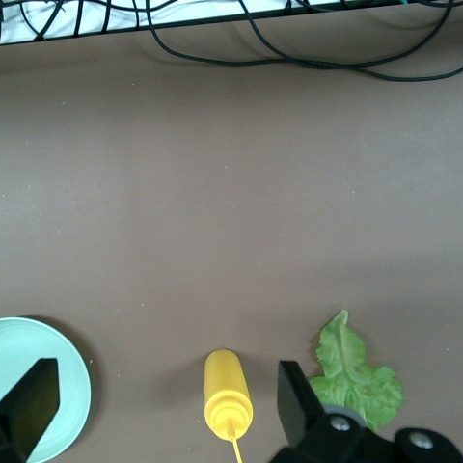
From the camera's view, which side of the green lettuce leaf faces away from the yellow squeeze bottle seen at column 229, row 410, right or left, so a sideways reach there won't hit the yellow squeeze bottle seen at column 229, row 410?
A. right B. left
A.
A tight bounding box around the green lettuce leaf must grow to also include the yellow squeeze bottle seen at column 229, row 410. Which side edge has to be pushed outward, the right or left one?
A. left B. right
A.
